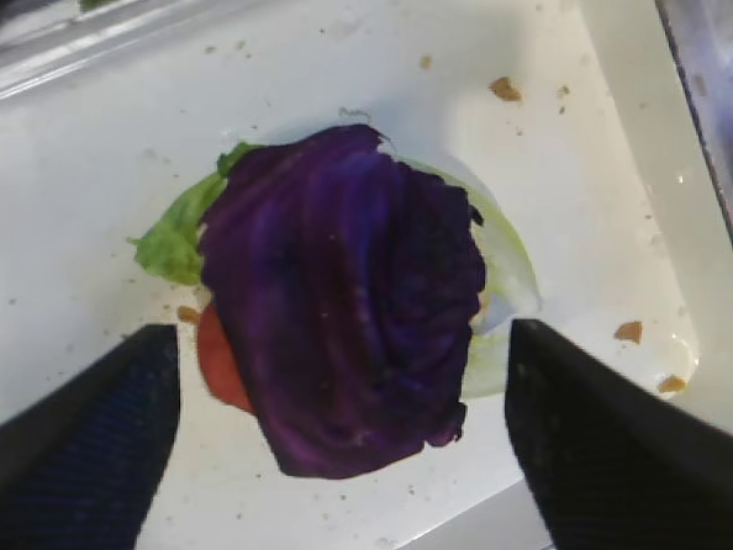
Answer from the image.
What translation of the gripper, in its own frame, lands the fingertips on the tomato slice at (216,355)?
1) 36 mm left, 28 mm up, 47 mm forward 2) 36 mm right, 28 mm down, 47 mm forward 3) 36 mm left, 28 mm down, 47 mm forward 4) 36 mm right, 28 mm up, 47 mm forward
3
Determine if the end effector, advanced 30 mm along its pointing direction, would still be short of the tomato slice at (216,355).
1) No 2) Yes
2
